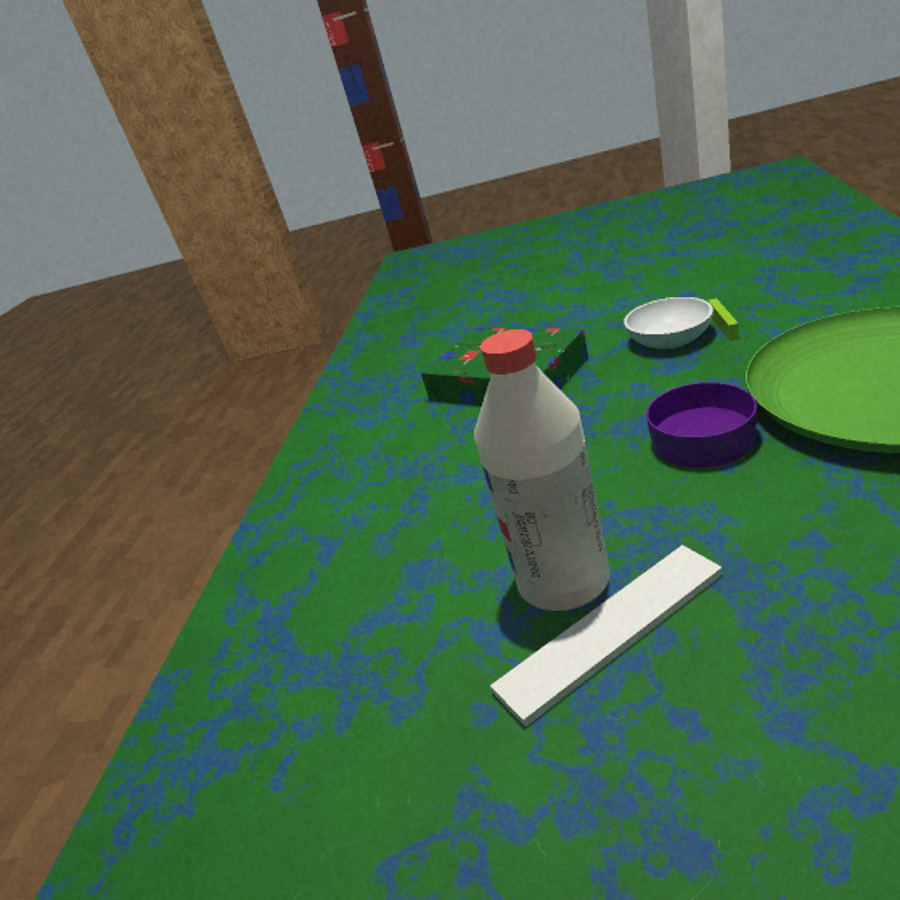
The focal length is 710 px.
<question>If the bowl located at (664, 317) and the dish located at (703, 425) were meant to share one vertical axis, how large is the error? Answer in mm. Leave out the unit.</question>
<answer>198</answer>
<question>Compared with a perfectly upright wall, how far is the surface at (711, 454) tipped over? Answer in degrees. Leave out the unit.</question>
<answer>6</answer>
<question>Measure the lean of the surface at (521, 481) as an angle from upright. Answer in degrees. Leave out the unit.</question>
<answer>0</answer>
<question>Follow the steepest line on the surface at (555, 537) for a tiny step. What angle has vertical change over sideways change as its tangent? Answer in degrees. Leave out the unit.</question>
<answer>90</answer>
